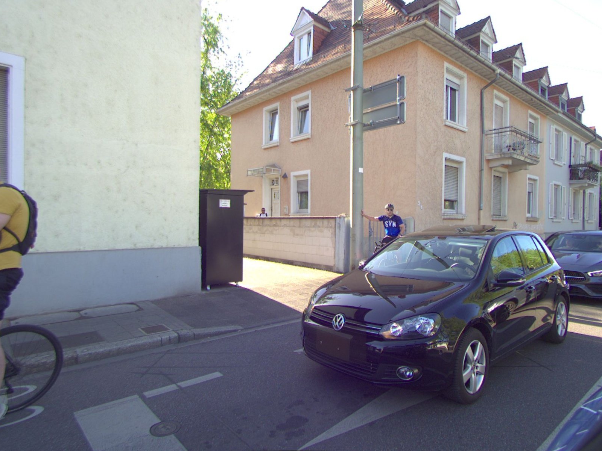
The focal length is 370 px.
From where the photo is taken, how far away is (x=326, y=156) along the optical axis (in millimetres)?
15235

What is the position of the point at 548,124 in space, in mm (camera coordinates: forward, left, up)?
(20598, -13463, 5302)

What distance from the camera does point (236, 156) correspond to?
20.4 metres

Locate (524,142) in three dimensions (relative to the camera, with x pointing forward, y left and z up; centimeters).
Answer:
(1560, -921, 329)

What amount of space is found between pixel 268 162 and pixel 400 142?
7493mm

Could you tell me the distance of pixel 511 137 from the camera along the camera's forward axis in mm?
17156

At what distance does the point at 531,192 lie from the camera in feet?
62.7

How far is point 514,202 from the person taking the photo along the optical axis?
17516mm

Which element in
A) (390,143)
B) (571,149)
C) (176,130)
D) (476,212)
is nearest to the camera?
(176,130)

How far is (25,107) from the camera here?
5.33 metres

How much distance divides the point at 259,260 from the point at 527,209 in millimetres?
14191

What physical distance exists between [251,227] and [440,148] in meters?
7.14

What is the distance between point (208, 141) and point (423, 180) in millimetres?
21339

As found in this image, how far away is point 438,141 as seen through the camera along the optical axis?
13.0m

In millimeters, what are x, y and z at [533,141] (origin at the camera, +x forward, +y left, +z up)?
(16291, -9985, 3504)

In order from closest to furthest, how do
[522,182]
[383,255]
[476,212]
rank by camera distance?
[383,255], [476,212], [522,182]

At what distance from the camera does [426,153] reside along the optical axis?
492 inches

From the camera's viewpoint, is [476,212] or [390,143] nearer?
[390,143]

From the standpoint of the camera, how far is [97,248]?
6.01 meters

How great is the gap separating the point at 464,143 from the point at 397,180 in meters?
3.61

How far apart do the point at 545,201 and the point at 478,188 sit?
8103mm

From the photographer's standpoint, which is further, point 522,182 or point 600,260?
point 522,182

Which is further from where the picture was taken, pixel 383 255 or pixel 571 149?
pixel 571 149
